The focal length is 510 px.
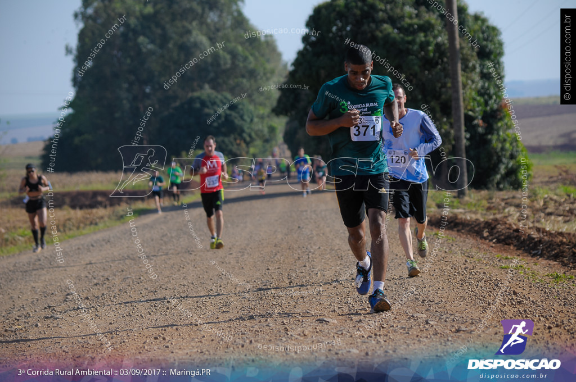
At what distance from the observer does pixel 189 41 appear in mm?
47219

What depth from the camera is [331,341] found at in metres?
3.99

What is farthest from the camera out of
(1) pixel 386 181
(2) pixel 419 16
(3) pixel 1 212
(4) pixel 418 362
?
(3) pixel 1 212

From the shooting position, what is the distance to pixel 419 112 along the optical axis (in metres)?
6.41

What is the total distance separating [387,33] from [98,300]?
1459 centimetres

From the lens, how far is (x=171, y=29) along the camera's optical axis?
161 feet

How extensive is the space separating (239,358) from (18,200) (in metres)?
33.6

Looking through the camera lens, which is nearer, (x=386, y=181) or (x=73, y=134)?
(x=386, y=181)

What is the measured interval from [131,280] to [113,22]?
151 ft

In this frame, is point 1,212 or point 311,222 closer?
point 311,222

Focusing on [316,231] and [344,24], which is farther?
[344,24]

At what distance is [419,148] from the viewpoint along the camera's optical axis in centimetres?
622

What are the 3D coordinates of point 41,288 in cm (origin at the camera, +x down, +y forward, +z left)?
(157, 823, 397)

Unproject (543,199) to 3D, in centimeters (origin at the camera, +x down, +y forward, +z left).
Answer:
(20, 1195, -597)

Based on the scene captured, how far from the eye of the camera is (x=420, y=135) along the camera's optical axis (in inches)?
249

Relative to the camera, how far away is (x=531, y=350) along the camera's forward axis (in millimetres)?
3691

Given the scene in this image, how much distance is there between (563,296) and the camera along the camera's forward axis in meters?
5.09

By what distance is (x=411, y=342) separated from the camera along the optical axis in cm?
386

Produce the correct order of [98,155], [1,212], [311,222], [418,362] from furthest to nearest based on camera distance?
[98,155] → [1,212] → [311,222] → [418,362]

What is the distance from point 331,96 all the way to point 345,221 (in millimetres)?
1203

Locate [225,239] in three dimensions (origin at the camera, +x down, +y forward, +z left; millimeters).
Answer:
(1091, 11578, 1423)

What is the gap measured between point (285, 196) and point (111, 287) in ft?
51.6

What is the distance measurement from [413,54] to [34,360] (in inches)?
633
